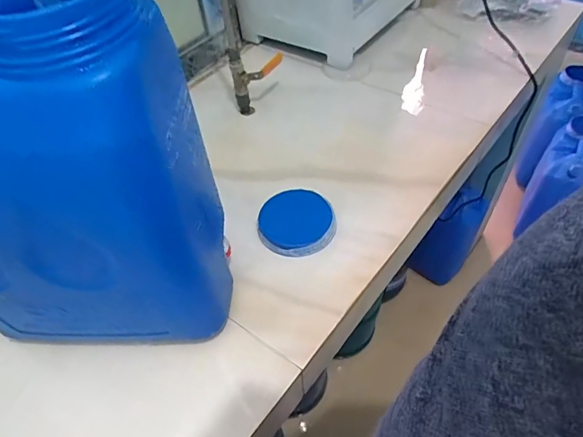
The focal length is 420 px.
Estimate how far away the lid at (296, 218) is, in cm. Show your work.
Edges: (257, 222), (336, 222)
Physical size ≈ 12.5 cm
Size in the image = 336 − 257 = 79 px
Distance = focal length × physical size ÷ size in the image = 420 × 12.5 ÷ 79 = 66.5 cm
